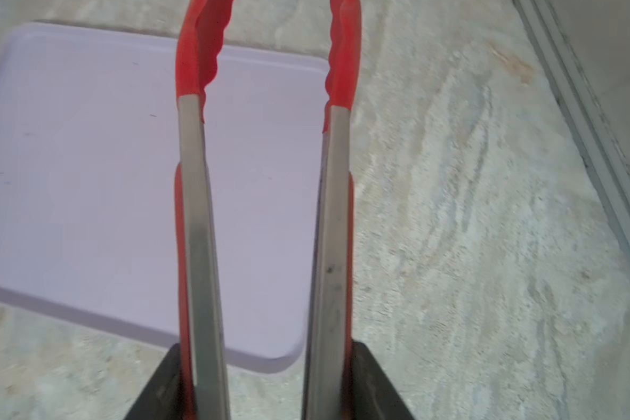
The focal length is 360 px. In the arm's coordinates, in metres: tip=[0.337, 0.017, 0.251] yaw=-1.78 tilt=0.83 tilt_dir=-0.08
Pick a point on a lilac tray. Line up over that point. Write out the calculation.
Lilac tray: pixel (52, 228)
Where the gripper would land: (300, 322)
Error right in the picture ~ -0.234 m
Error up in the picture ~ 0.079 m
Picture right, in the arm's axes = (cos(yaw), sin(yaw)) = (cos(-1.78), sin(-1.78)) = (-0.208, -0.978)
Picture up, in the arm's axes = (-sin(yaw), cos(yaw)) = (0.978, -0.208)
Move = error right * picture right + error up * picture up = -0.234 * (-0.208, -0.978) + 0.079 * (0.978, -0.208) = (0.126, 0.212) m
Goal = tip + move = (0.337, 0.017) + (0.126, 0.212) = (0.463, 0.229) m
Length of the move = sqrt(0.126**2 + 0.212**2) = 0.247 m
Lined up before the move (within 0.02 m)? 0.247 >= 0.02, so no
